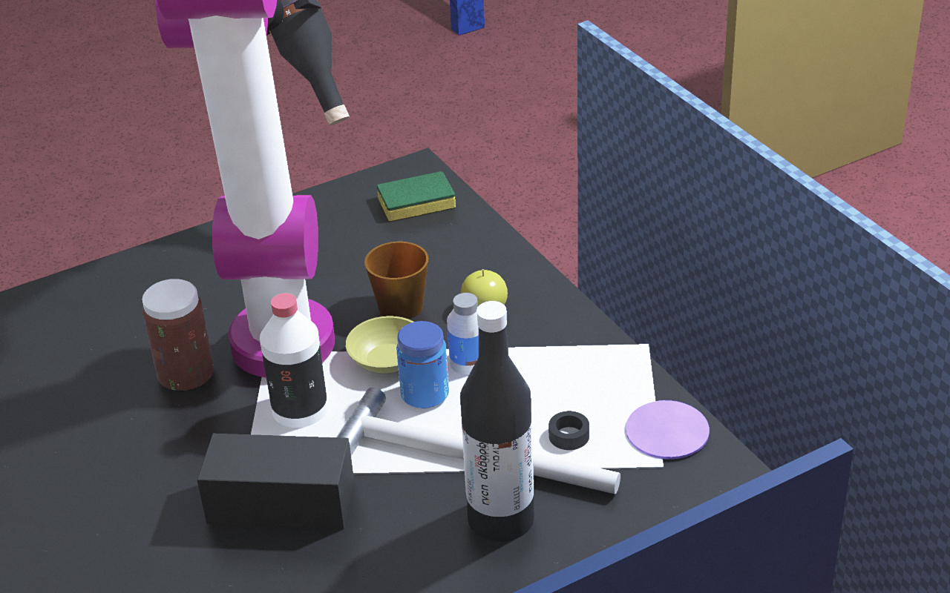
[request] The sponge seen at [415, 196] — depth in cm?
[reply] about 220cm
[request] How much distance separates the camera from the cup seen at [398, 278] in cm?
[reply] about 196cm
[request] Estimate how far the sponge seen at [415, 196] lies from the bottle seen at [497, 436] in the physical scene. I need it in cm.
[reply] about 69cm
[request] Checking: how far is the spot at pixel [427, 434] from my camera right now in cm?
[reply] about 179cm
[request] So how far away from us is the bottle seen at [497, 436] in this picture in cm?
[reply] about 159cm
